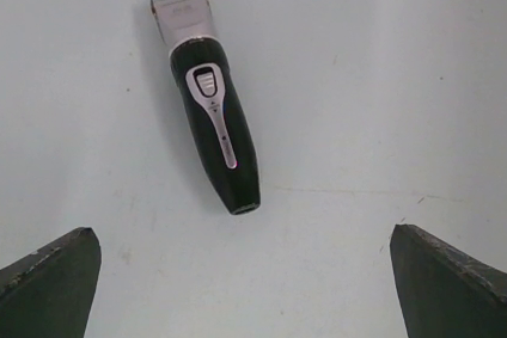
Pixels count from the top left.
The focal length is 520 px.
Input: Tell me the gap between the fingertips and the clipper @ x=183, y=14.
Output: From the end effector fingertips to the clipper it is 0.272 meters.
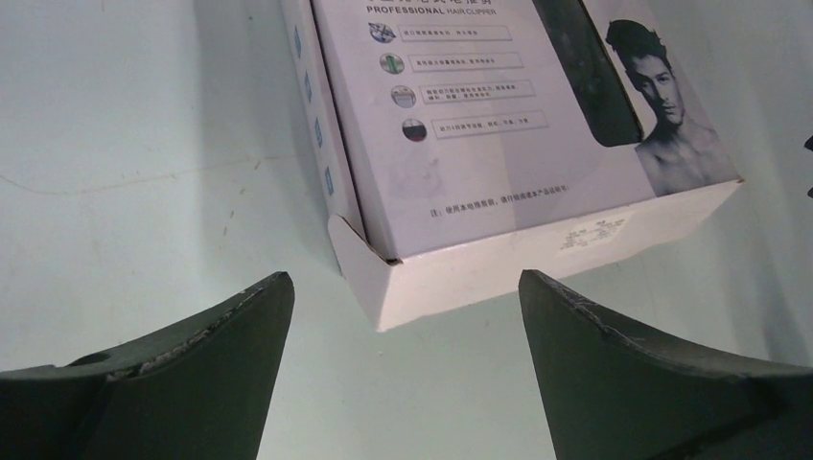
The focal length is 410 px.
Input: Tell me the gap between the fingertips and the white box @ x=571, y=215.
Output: From the end effector fingertips to the white box it is 0.123 meters.
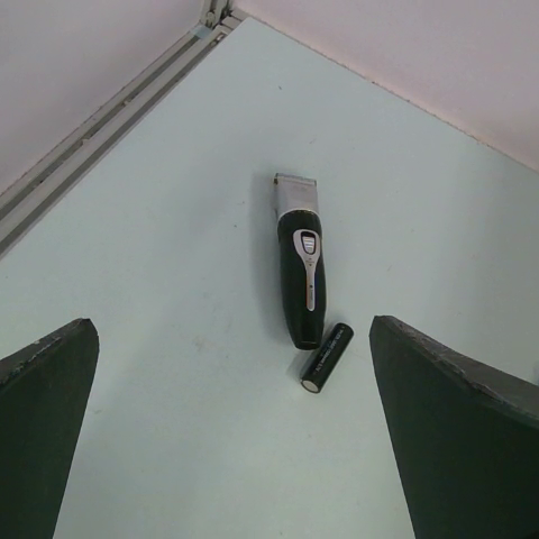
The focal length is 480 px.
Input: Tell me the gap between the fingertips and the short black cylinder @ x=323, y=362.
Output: From the end effector fingertips to the short black cylinder @ x=323, y=362 it is 0.261 meters.
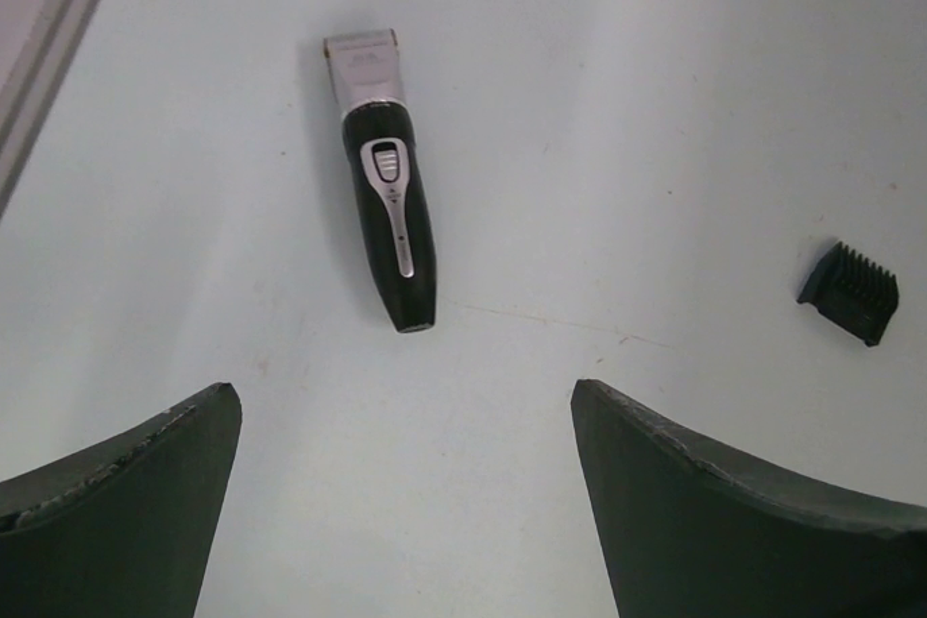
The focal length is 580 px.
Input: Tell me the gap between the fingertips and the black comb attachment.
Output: From the end effector fingertips to the black comb attachment it is 0.328 meters.
